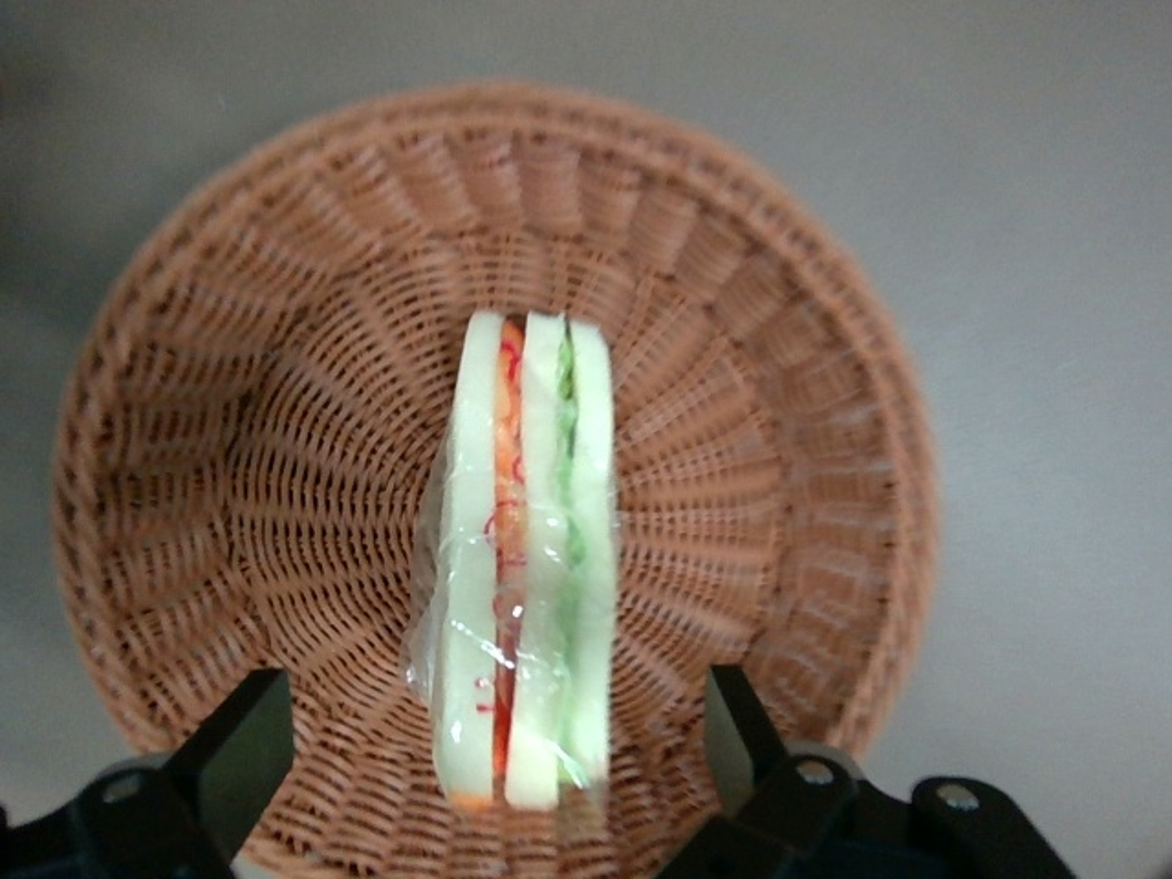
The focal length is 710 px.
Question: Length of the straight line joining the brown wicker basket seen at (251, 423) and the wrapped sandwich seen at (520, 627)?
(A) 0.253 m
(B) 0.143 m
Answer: (B)

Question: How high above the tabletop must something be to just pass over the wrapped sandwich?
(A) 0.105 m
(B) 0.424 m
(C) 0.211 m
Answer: (A)

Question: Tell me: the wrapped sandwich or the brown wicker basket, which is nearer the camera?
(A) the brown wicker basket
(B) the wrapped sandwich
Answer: (B)

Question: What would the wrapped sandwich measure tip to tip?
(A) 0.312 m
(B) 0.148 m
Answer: (B)

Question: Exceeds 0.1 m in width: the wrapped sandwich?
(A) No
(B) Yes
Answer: (A)

